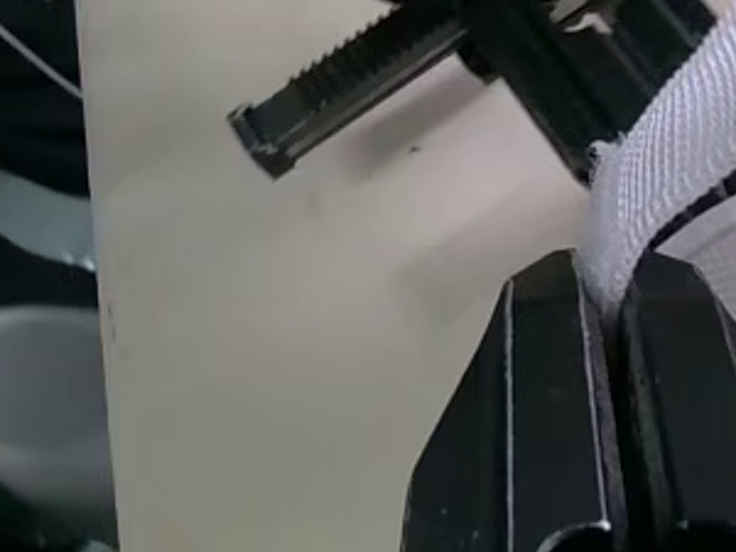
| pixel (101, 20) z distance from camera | 11.7 in |
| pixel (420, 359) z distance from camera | 7.8 in |
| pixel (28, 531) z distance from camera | 14.4 in |
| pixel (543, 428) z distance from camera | 2.6 in |
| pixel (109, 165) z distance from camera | 10.6 in |
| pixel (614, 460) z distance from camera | 2.6 in |
